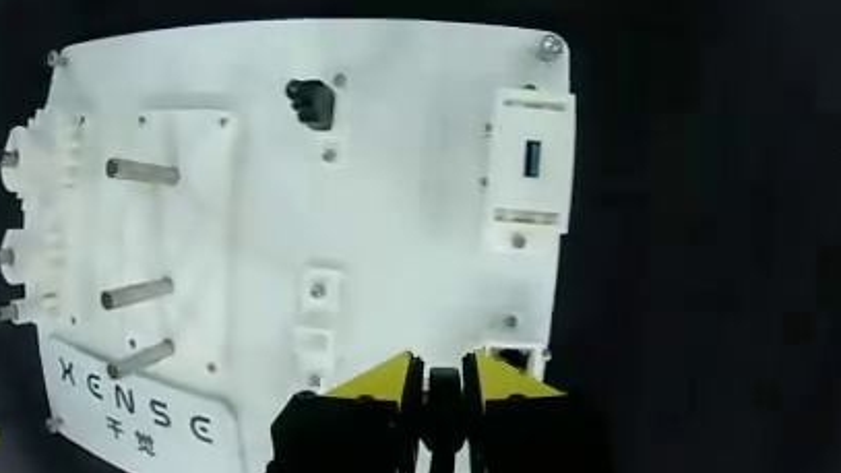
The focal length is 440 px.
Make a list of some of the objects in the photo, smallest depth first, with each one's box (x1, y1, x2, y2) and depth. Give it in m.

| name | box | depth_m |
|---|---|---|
| metal peg | [107, 339, 176, 380] | 0.122 |
| metal peg | [105, 157, 180, 186] | 0.124 |
| metal peg | [99, 277, 174, 310] | 0.131 |
| white rectangular socket block | [484, 89, 574, 254] | 0.149 |

